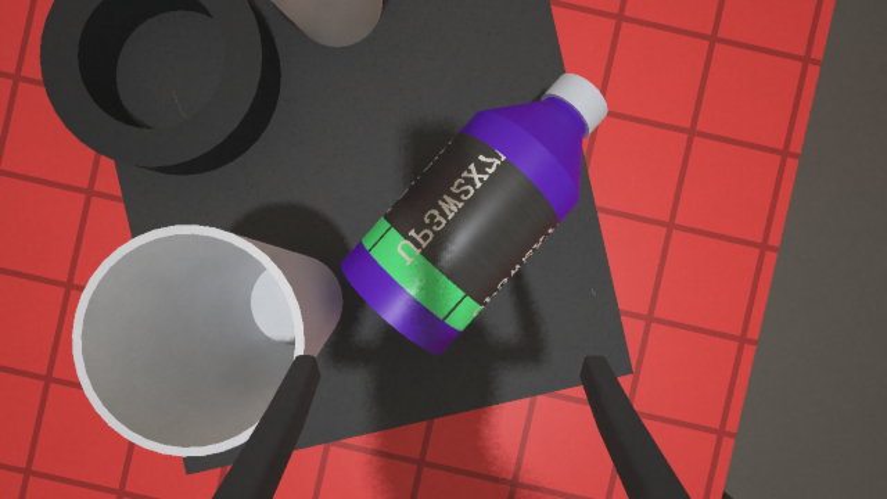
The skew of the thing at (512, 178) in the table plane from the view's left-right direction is 48°.
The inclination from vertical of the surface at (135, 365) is 7°.
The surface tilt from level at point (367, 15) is 81°.
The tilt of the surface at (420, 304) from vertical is 76°.
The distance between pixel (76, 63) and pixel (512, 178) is 23.3 centimetres.
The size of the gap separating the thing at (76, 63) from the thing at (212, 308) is 5.9 centimetres.
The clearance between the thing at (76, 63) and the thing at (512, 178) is 9.0 centimetres.
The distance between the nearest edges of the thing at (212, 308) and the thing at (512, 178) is 1.2 centimetres.
